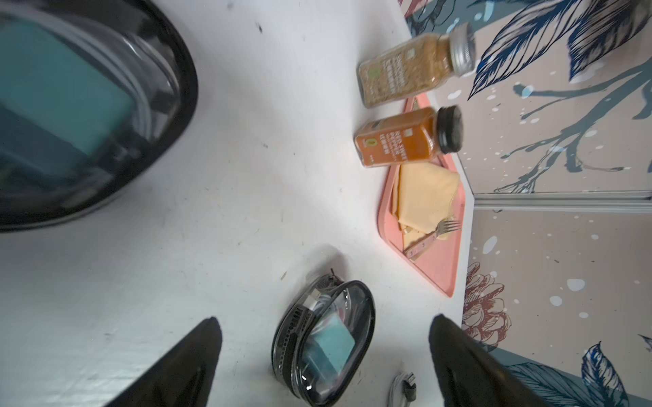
Expressed in the hand's own frame, the displacement to the packed case at (x=323, y=347) is 0.1 cm to the left, 10.4 cm down and 5.7 cm forward.
